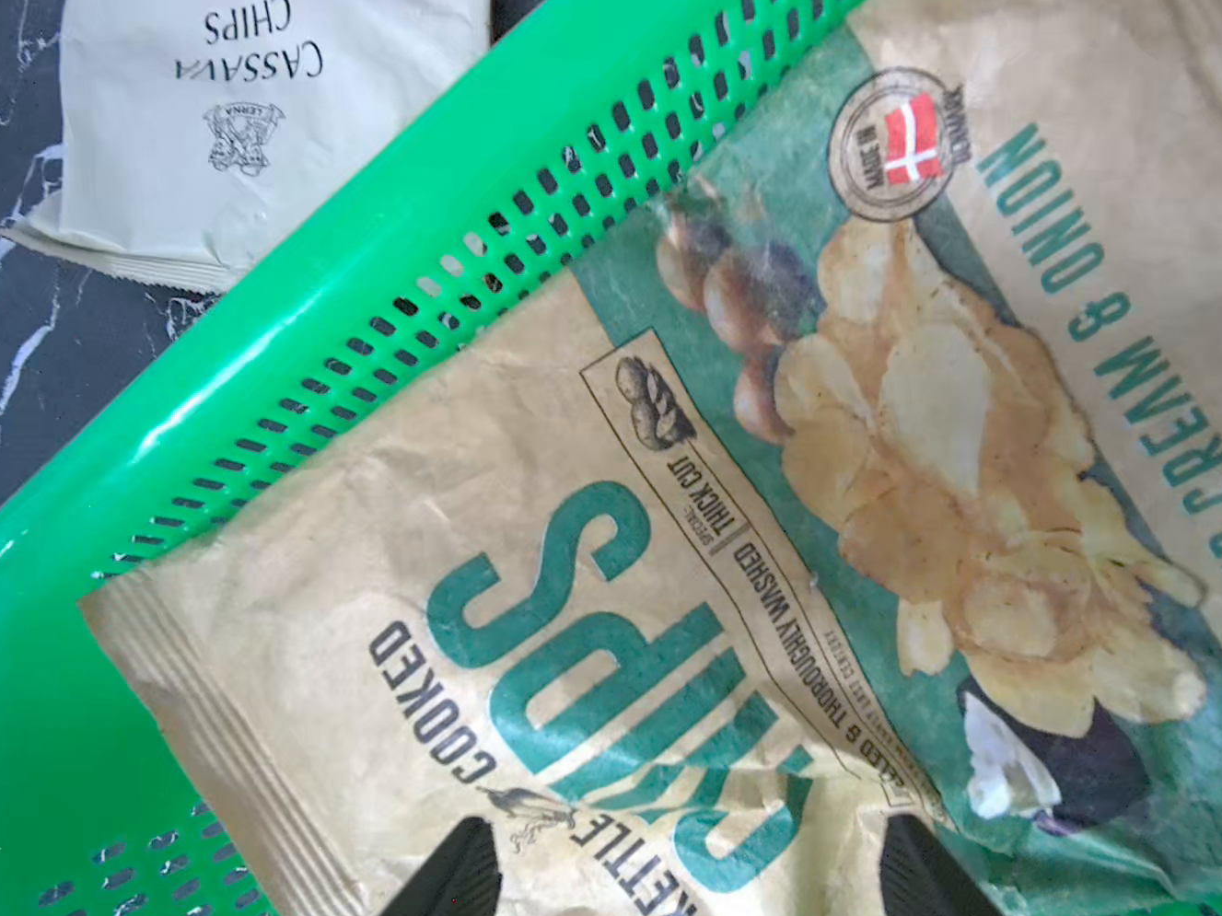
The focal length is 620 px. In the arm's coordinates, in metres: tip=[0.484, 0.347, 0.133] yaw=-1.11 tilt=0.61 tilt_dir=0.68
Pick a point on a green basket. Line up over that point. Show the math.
Green basket: pixel (75, 901)
Where the gripper would land: (729, 747)
Error right in the image ≈ -0.167 m
Error up in the image ≈ -0.040 m
Image right, in the arm's axes = (cos(yaw), sin(yaw)) = (cos(-1.11), sin(-1.11)) = (0.445, -0.896)
Image up, in the arm's axes = (-sin(yaw), cos(yaw)) = (0.896, 0.445)
Move = error right × image right + error up × image up = -0.167 × (0.445, -0.896) + (-0.040) × (0.896, 0.445) = (-0.110, 0.132) m
New position = tip + move = (0.484, 0.347) + (-0.110, 0.132) = (0.374, 0.479) m
Distance to move = √((-0.110)² + 0.132²) = 0.172 m
Lined up before the move (within 0.02 m)? 0.172 ≥ 0.02, so no
